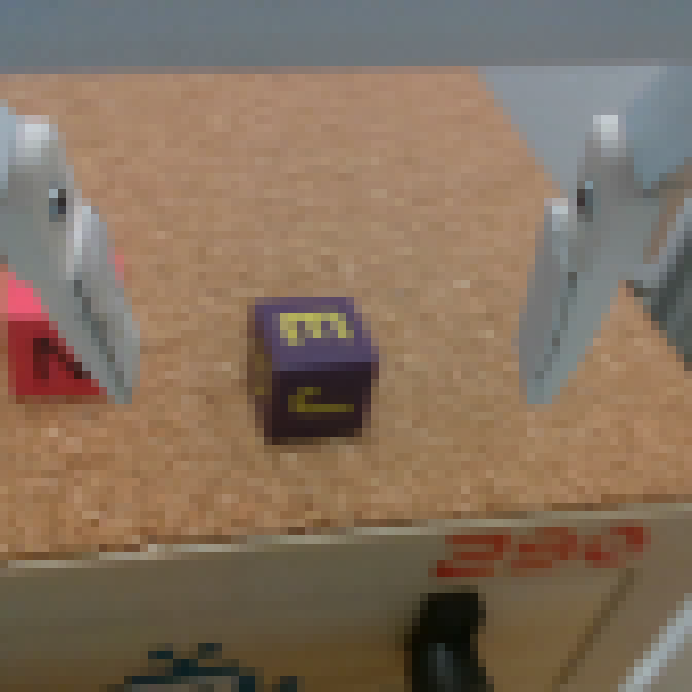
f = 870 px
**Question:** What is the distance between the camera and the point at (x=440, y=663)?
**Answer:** 30.6 cm.

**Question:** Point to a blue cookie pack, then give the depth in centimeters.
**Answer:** The camera can't see the blue cookie pack from here.

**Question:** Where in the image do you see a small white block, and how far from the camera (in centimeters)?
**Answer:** I don't see the small white block anywhere in the frame.

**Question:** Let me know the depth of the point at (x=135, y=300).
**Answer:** 33.0 cm.

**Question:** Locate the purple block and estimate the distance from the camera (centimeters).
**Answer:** (x=308, y=366), 27.1 cm

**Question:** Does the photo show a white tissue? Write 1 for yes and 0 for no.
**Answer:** 0

